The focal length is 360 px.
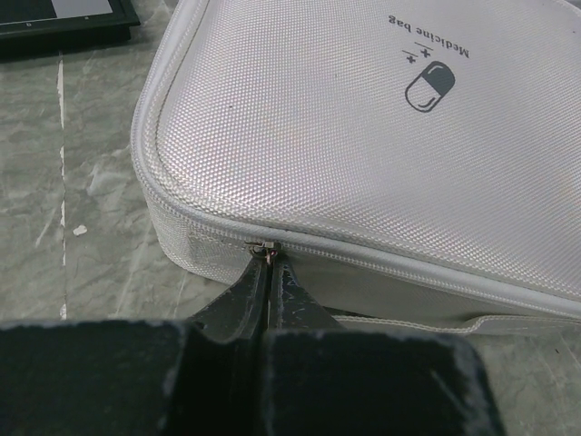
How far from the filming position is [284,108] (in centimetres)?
13.9

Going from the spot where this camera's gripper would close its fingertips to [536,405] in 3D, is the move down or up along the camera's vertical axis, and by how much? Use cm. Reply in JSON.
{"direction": "down", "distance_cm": 9.0}

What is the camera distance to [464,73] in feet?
0.614

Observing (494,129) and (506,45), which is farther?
(506,45)

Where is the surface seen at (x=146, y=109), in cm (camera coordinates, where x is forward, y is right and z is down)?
(12.7, -5.1, -4.0)

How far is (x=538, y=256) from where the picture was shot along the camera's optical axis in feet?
0.494

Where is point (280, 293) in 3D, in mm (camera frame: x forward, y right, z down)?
(99, -3, 20)

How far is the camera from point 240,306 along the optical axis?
9.0cm

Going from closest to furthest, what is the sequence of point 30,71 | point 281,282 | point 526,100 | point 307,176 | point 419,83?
point 281,282 < point 307,176 < point 419,83 < point 526,100 < point 30,71

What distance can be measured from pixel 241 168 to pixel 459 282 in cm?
9.5

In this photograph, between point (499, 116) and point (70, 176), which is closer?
point (499, 116)

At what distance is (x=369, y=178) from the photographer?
5.39 inches

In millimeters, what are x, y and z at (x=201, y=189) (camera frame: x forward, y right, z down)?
(119, -29, -10)

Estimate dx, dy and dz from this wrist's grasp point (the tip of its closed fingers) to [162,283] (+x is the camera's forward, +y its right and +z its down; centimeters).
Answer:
(4.6, -6.4, 1.7)

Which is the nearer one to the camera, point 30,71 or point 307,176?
point 307,176

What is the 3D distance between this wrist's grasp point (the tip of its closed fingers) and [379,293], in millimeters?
48

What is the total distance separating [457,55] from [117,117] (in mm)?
214

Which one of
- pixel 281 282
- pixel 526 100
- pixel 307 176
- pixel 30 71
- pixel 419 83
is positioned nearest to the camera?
pixel 281 282

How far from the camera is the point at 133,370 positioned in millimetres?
31

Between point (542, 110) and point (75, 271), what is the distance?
270 millimetres

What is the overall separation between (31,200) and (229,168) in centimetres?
15.0

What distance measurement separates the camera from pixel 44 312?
0.584 feet

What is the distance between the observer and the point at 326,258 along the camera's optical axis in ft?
0.428

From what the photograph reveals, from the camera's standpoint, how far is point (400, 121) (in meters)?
0.157

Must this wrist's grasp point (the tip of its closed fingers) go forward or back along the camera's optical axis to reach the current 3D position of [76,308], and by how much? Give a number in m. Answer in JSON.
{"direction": "forward", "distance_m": 0.032}

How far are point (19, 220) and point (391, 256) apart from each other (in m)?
0.200

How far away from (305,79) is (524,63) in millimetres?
148
